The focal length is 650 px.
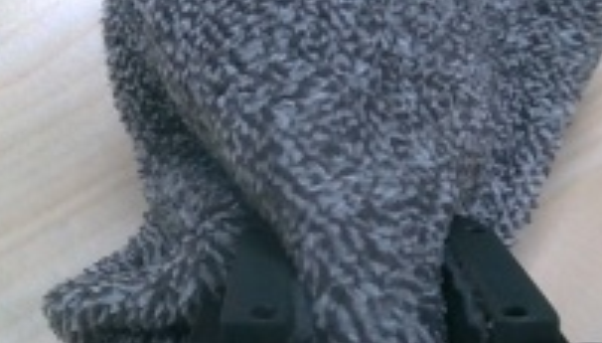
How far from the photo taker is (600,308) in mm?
131

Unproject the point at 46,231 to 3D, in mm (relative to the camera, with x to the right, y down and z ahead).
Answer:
(-52, 12, 132)

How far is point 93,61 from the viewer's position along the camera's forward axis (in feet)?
0.515

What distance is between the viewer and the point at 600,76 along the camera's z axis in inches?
6.54

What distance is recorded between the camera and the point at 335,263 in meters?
0.073

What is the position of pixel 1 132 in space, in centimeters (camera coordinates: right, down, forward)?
(-6.6, -0.8, 14.4)

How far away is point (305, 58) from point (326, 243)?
2.4 cm

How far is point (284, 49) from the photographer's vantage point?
0.274ft

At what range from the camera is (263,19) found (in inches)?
3.37

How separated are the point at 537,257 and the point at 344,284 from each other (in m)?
0.080

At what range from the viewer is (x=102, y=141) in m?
0.145

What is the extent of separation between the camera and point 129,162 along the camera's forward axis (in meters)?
0.142

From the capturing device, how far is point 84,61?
0.514 ft

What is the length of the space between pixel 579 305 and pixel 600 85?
0.062m

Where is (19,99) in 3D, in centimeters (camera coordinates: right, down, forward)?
(-6.4, -1.6, 14.9)
